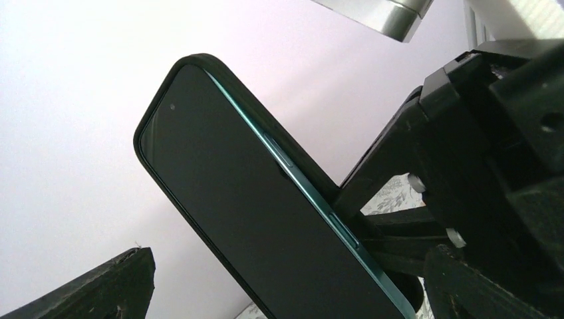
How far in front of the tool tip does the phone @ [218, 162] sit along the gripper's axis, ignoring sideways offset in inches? About 1.8 inches, forward only.
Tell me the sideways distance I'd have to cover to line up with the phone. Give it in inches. Probably 1.2 inches to the left.
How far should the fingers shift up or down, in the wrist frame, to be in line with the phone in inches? You need 0.6 inches up.
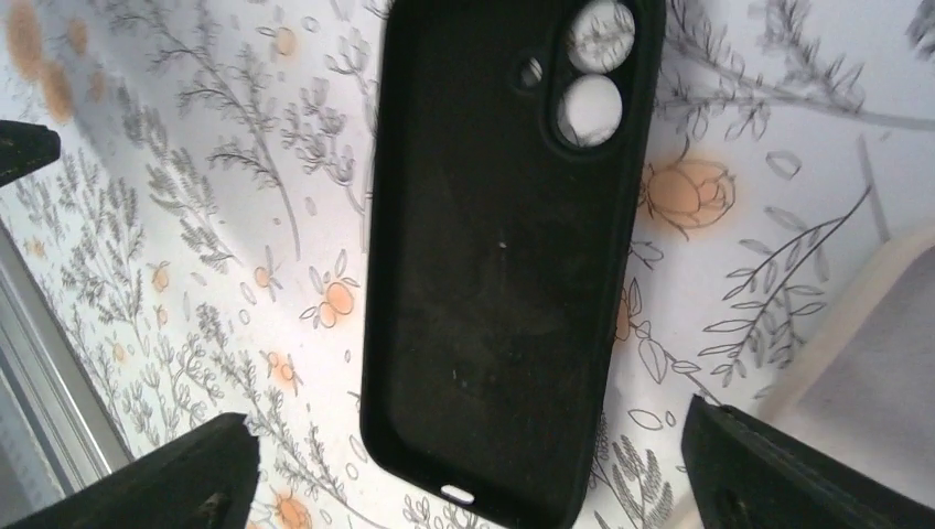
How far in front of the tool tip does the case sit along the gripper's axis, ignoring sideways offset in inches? About 2.3 inches, forward only.
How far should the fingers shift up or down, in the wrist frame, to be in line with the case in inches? You need 1.2 inches up.
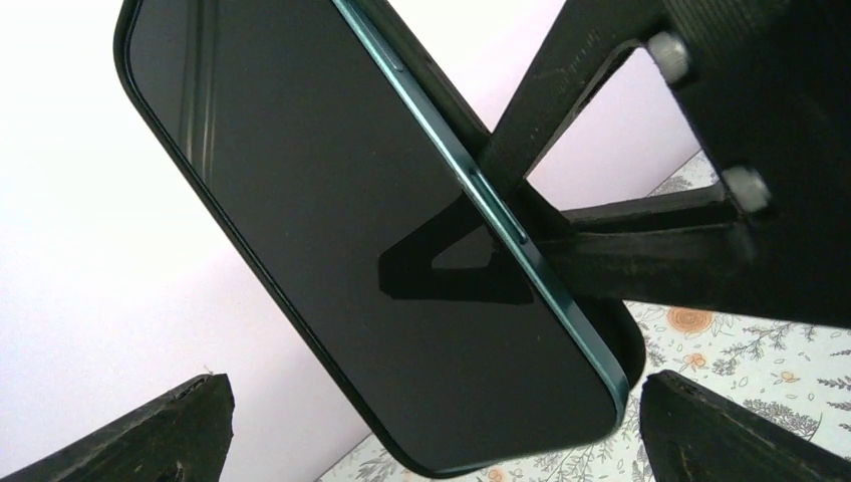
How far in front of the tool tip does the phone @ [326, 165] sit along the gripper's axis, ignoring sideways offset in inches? About 1.1 inches, forward only.
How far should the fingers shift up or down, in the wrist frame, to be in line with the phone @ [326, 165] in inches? You need 1.7 inches up.
